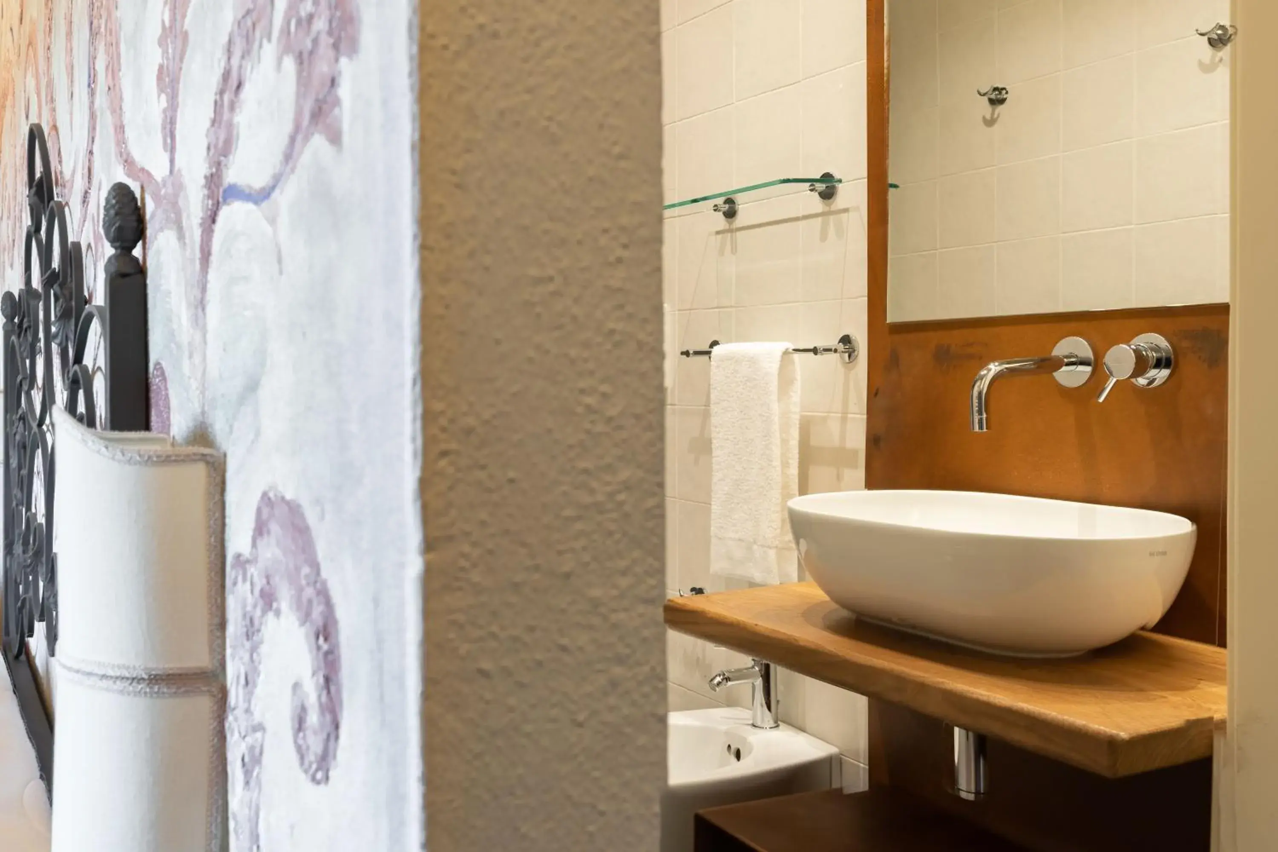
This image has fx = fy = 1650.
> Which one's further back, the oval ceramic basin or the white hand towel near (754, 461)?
The white hand towel is further.
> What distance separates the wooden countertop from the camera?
1.96 m or so.
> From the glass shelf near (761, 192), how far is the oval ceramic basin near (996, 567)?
They're about 1.24 m apart.
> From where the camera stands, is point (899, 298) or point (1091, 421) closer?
I'd say point (1091, 421).
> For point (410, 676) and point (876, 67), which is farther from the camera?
The farther one is point (876, 67).
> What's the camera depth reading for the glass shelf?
Around 3.06 m.
